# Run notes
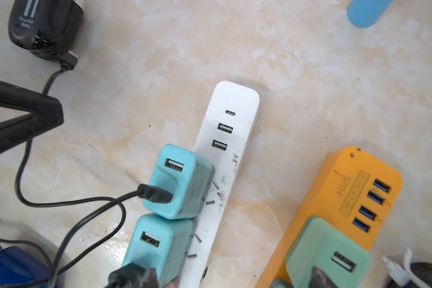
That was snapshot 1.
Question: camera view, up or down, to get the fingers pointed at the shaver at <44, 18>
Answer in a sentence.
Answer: Go up.

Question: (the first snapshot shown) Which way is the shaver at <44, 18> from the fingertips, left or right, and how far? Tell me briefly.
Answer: Probably 17.2 centimeters to the left.

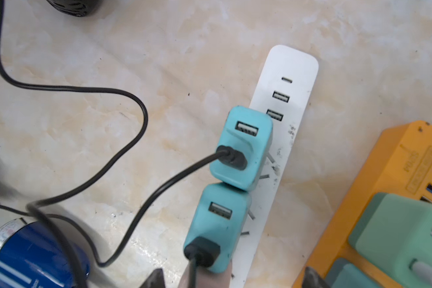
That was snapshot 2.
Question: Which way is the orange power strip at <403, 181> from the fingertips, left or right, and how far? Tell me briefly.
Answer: Maybe 11.9 centimeters to the right.

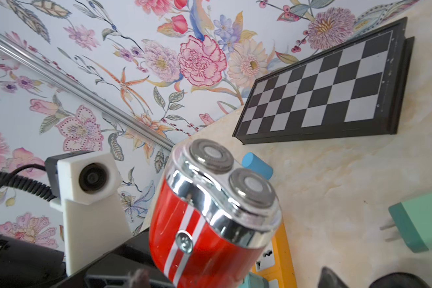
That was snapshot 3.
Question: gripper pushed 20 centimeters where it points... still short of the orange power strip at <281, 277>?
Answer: Nope

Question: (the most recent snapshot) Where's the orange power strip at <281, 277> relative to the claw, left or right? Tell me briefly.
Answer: Right, as far as I can tell.

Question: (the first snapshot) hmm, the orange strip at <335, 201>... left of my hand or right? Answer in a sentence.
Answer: Pretty sure it's right.

